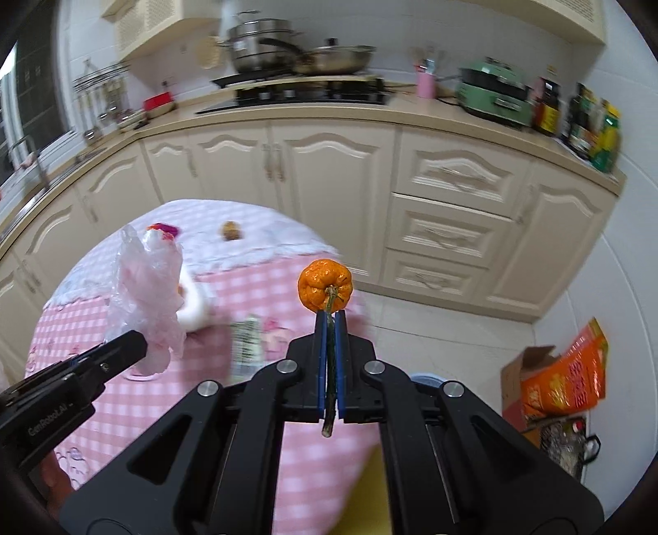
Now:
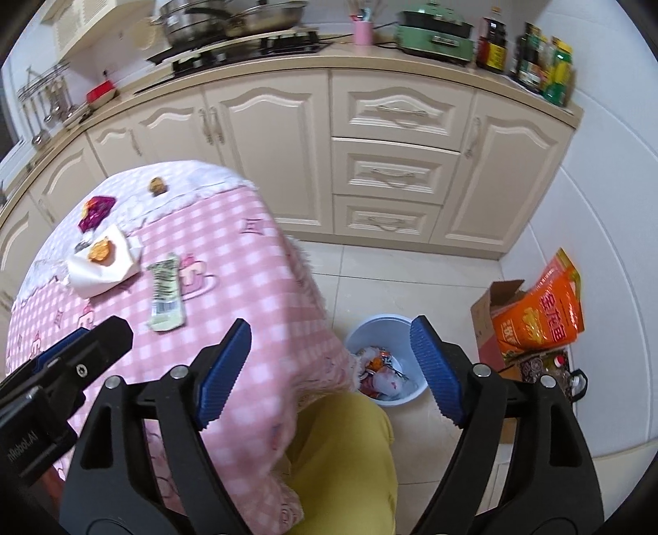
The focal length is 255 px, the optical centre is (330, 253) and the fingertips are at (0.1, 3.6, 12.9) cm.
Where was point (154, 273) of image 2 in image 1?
[234, 332]
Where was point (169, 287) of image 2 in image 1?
[251, 350]
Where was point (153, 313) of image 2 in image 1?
[234, 373]
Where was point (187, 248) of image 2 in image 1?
[269, 311]
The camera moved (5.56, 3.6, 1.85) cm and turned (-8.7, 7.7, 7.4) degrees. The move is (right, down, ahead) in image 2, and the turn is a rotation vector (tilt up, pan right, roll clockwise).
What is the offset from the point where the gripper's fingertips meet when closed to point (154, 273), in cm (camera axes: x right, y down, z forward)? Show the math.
In image 1: (234, 332)
Lens distortion: too large to triangulate
Depth by eye ≈ 19.5 cm
Right of the camera ≈ -16.5 cm
Down from the camera ≈ 1.9 cm
From the fingertips = (right, down, depth) − fingertips = (-16.5, 1.9, 19.5) − (0.1, 3.6, 12.9) = (-16.6, -1.7, 6.6) cm
If I closed now, would that point be between the fingertips? no
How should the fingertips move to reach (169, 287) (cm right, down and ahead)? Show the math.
In image 1: (251, 350)
Lens distortion: too large to triangulate
Depth by eye ≈ 19.7 cm
Right of the camera ≈ -14.8 cm
Down from the camera ≈ 3.1 cm
From the fingertips = (right, down, depth) − fingertips = (-14.8, 3.1, 19.7) − (0.1, 3.6, 12.9) = (-14.9, -0.5, 6.8) cm
If I closed now, would that point be between the fingertips? no
